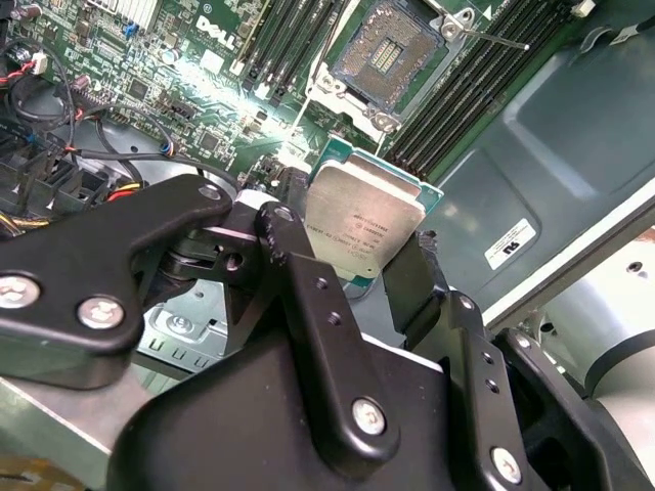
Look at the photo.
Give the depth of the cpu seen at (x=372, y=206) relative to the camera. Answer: Looks like 5.8 inches.
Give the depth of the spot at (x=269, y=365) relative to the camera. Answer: Looks like 2.8 inches.
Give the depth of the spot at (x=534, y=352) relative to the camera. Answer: Looks like 4.5 inches.
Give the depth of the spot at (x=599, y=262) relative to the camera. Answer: Looks like 6.9 inches.
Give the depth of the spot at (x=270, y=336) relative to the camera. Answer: Looks like 3.1 inches.
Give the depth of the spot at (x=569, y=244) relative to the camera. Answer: Looks like 6.9 inches.
